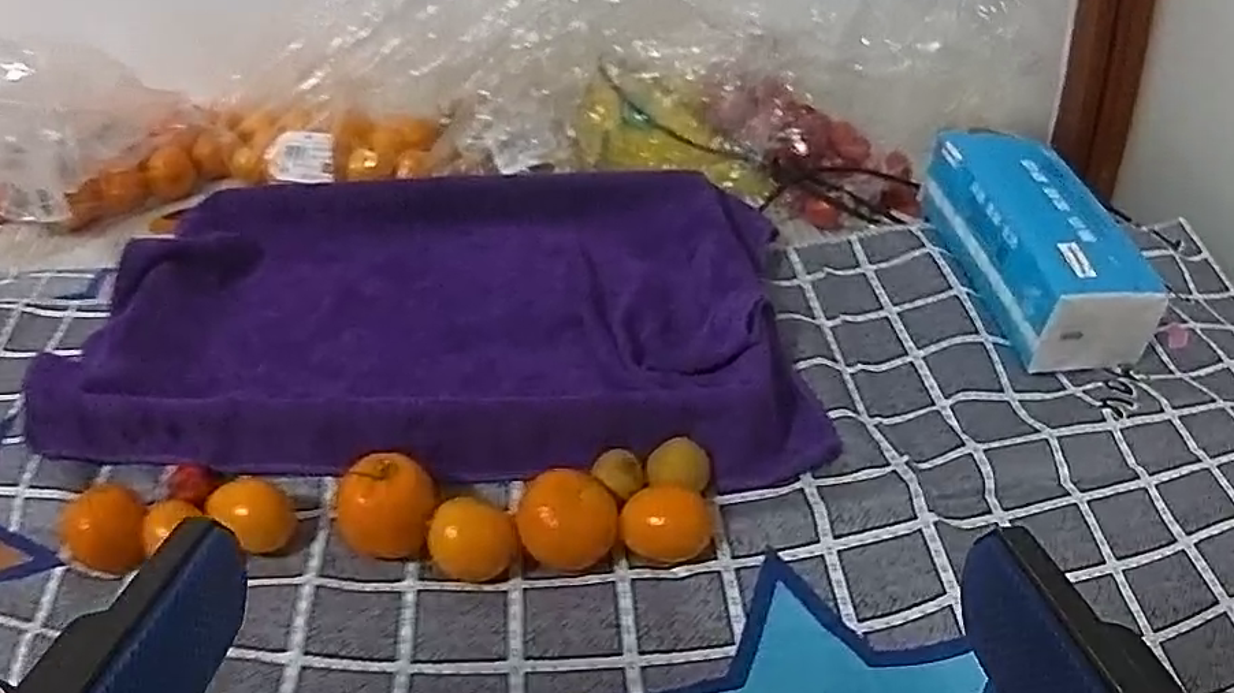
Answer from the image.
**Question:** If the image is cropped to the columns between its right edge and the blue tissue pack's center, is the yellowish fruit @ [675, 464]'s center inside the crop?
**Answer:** No

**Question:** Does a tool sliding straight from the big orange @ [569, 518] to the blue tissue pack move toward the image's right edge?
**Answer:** Yes

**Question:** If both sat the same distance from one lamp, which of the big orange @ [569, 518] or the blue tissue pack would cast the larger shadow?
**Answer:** The blue tissue pack

